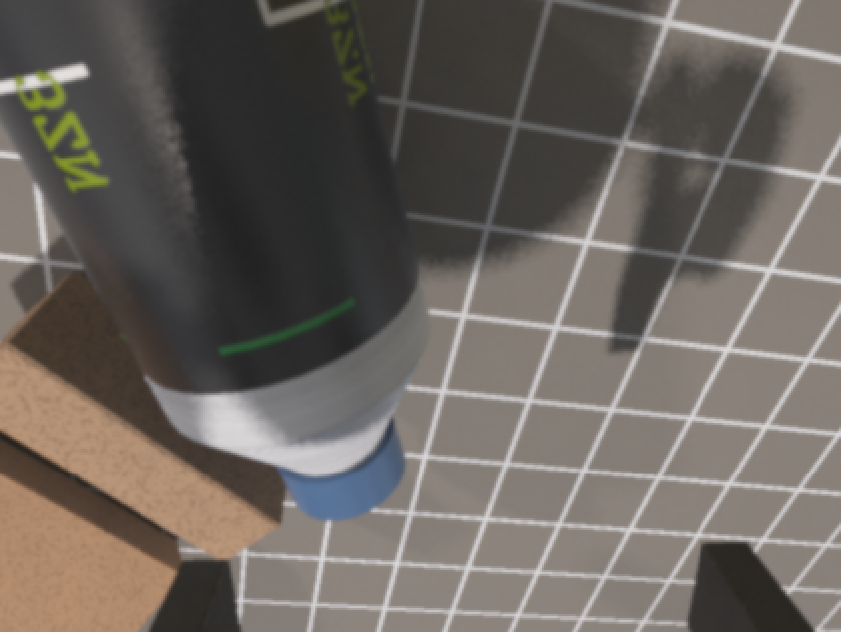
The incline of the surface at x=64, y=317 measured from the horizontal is 90 degrees.
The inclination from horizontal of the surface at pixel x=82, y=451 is 0 degrees.
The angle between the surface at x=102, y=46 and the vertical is 89 degrees.
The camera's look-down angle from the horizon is 57 degrees.
